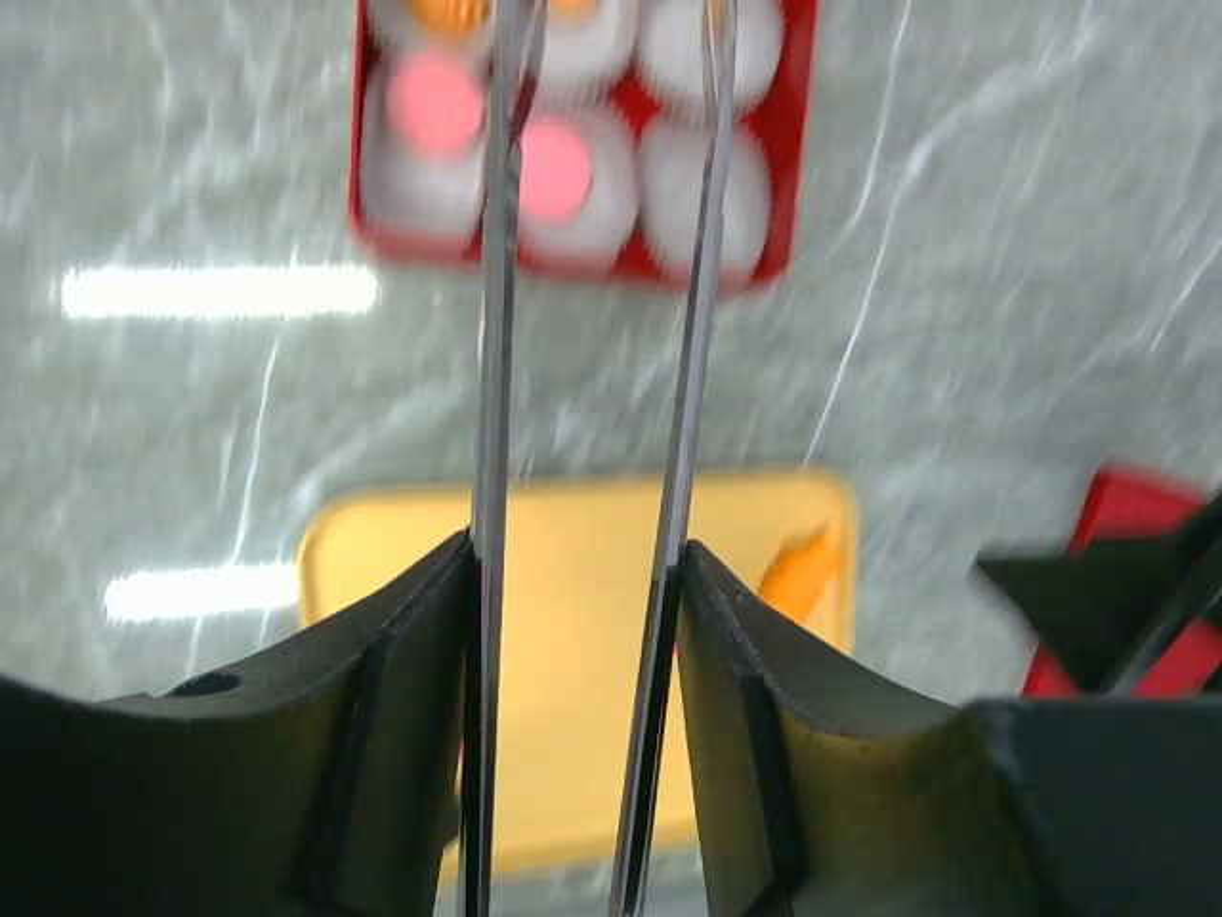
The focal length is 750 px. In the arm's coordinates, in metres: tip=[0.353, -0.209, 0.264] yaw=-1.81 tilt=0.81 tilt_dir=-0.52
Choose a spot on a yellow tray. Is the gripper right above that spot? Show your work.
Yellow tray: pixel (579, 558)
Where the gripper would land: (467, 442)
Offset right in the picture ≈ 0.059 m
Offset up in the picture ≈ -0.065 m
Picture right, in the arm's axes = (cos(yaw), sin(yaw)) = (cos(-1.81), sin(-1.81)) = (-0.237, -0.972)
Picture up, in the arm's axes = (-sin(yaw), cos(yaw)) = (0.972, -0.237)
Move = offset right × picture right + offset up × picture up = 0.059 × (-0.237, -0.972) + (-0.065) × (0.972, -0.237) = (-0.077, -0.042) m
New position = tip + move = (0.353, -0.209) + (-0.077, -0.042) = (0.276, -0.251) m
Length of the move = √((-0.077)² + (-0.042)²) = 0.088 m
Lined up (within 0.02 m)? 0.088 ≥ 0.02, so no
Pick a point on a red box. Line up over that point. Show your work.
Red box: pixel (778, 123)
Where the gripper would land: (467, 442)
Offset right in the picture ≈ 0.147 m
Offset up in the picture ≈ 0.159 m
Picture right, in the arm's axes = (cos(yaw), sin(yaw)) = (cos(-1.81), sin(-1.81)) = (-0.237, -0.972)
Picture up, in the arm's axes = (-sin(yaw), cos(yaw)) = (0.972, -0.237)
Move = offset right × picture right + offset up × picture up = 0.147 × (-0.237, -0.972) + 0.159 × (0.972, -0.237) = (0.120, -0.181) m
New position = tip + move = (0.353, -0.209) + (0.120, -0.181) = (0.473, -0.390) m
Length of the move = √(0.120² + (-0.181)²) = 0.217 m
Lined up to begin with (within 0.02 m)? 0.217 ≥ 0.02, so no
